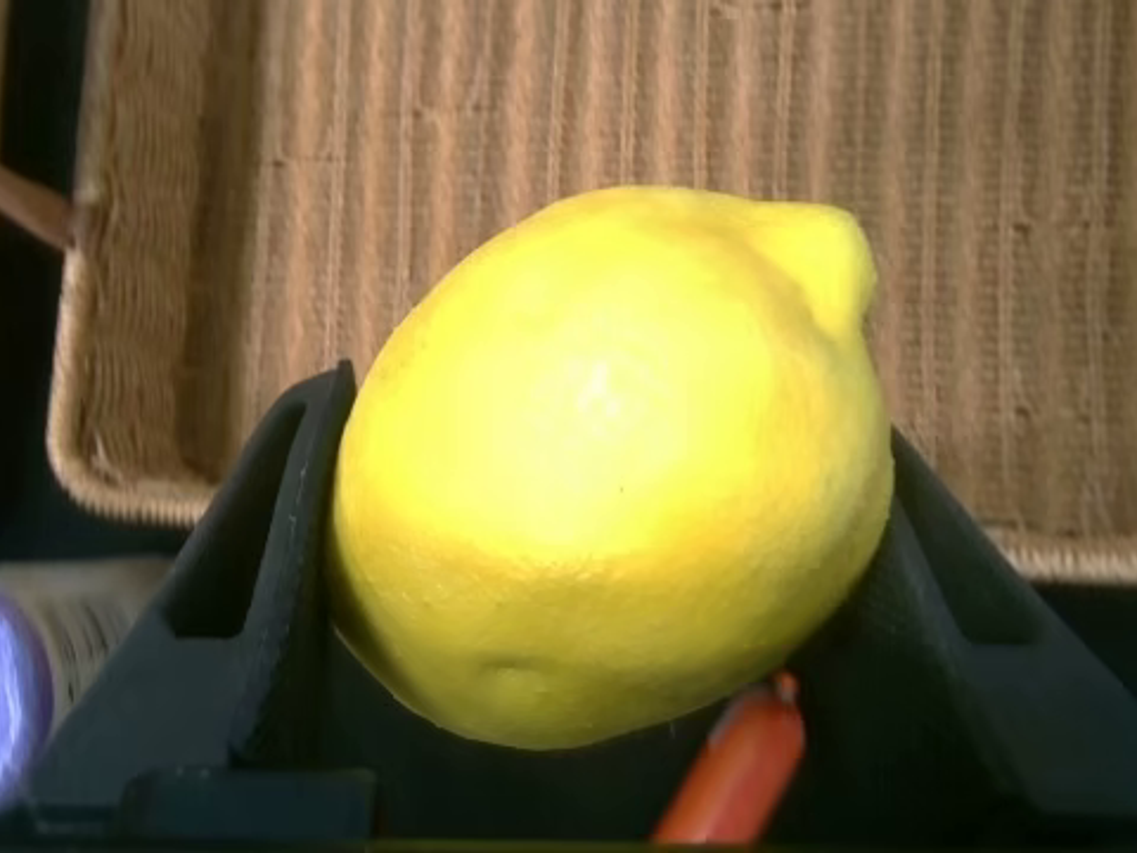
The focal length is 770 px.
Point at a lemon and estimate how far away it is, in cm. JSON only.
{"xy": [614, 489], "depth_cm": 7.2}
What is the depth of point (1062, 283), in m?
0.283
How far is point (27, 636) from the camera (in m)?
0.197
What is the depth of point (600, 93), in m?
0.296
